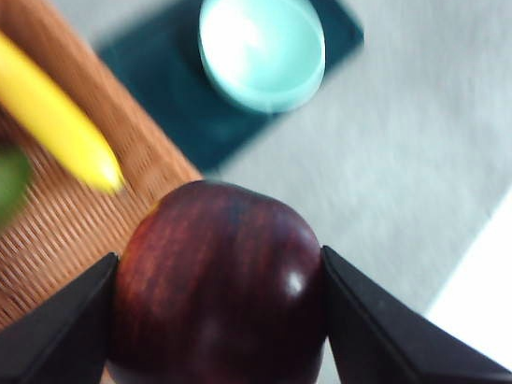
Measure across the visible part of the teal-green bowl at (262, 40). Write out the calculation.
Real size ≈ 11.8 cm
Opposite edges: (199, 41), (323, 41)
Size in pixels = 323 - 199 = 124 px
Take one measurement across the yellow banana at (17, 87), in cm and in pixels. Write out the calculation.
Real size ≈ 4.0 cm
Opposite edges: (2, 105), (36, 65)
Size in pixels = √((36 - 2)² + (105 - 65)²) = 52 px
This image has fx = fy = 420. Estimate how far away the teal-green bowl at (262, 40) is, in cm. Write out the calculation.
Distance from the camera = focal length × real size / size in pixels = 420 × 11.8 / 124 = 40.0 cm
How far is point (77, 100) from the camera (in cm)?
34.8
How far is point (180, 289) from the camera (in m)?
0.092
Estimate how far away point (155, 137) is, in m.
0.330
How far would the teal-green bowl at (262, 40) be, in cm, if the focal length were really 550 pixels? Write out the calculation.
Distance from the camera = focal length × real size / size in pixels = 550 × 11.8 / 124 = 52.3 cm
